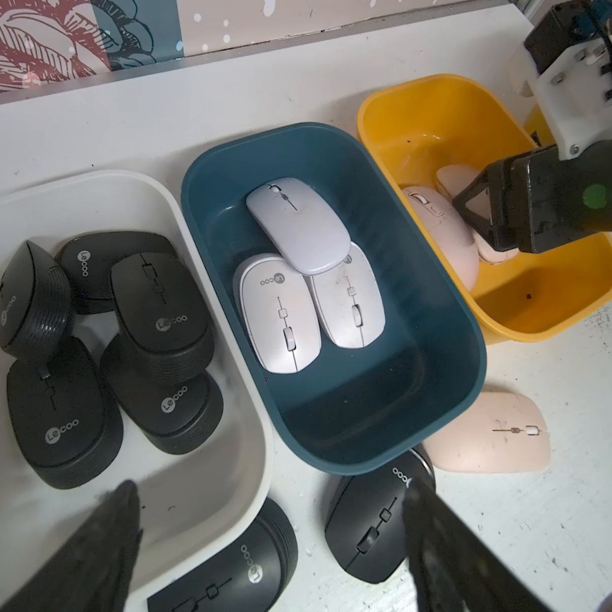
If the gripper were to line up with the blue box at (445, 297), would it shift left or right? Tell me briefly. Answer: My answer: right.
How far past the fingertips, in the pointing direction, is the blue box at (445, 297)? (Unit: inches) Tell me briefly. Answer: Something like 6.9 inches.
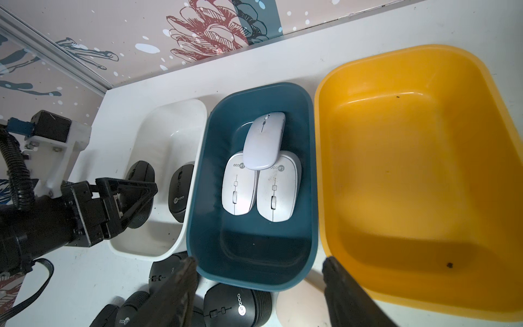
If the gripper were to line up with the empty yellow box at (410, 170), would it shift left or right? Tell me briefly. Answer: My answer: right.
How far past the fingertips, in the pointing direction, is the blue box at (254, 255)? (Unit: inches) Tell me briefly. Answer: Something like 4.5 inches.
